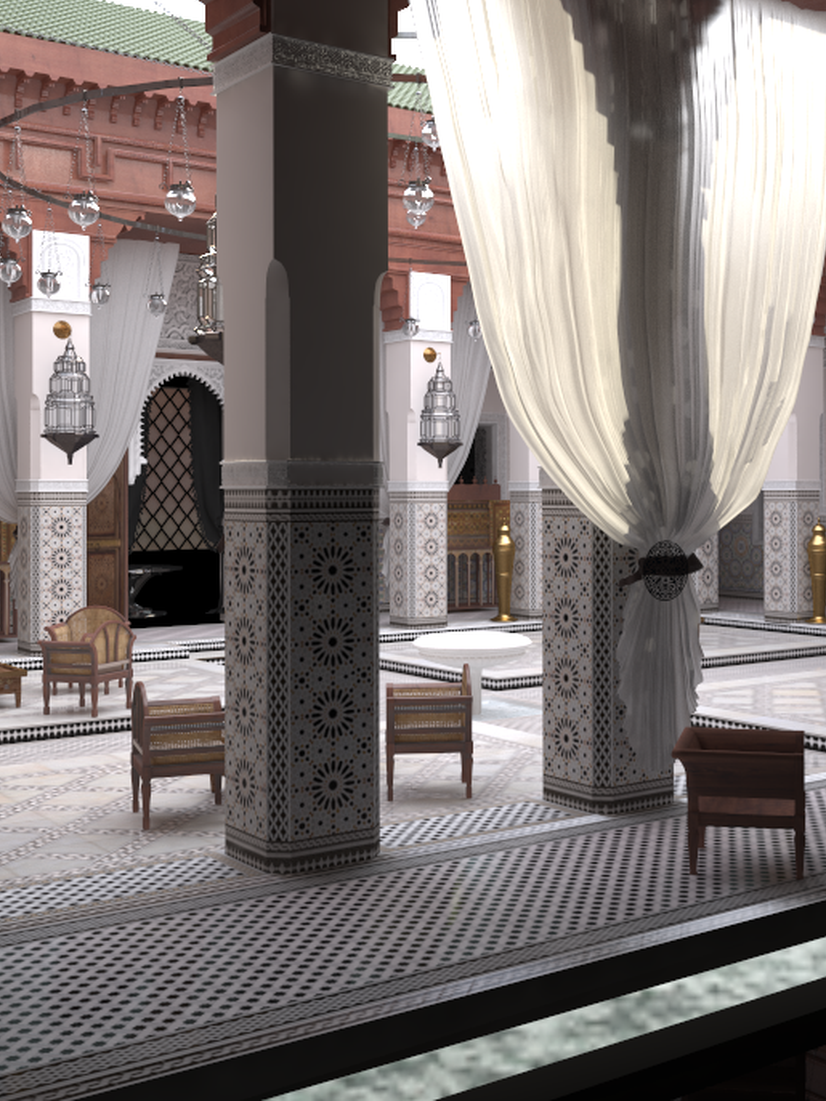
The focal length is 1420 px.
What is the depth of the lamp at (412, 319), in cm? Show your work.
Edge pixels: (412, 262), (403, 332)
Real size: about 32.5 cm
Size in pixels = sqrt((412 - 403)^2 + (332 - 262)^2) = 71 px
Distance from the camera = focal length * real size / size in pixels = 1420 * 32.5 / 71 = 650.0 cm
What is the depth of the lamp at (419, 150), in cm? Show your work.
Edge pixels: (405, 73), (418, 228)
Real size: about 39.6 cm
Size in pixels = sqrt((418 - 405)^2 + (228 - 73)^2) = 156 px
Distance from the camera = focal length * real size / size in pixels = 1420 * 39.6 / 156 = 360.5 cm
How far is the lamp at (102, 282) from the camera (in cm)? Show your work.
Edge pixels: (99, 218), (93, 304)
Real size: about 32.9 cm
Size in pixels = sqrt((99 - 93)^2 + (304 - 218)^2) = 86 px
Distance from the camera = focal length * real size / size in pixels = 1420 * 32.9 / 86 = 543.2 cm
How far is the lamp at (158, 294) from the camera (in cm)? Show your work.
Edge pixels: (156, 236), (156, 317)
Real size: about 32.5 cm
Size in pixels = 317 - 236 = 81 px
Distance from the camera = focal length * real size / size in pixels = 1420 * 32.5 / 81 = 569.8 cm
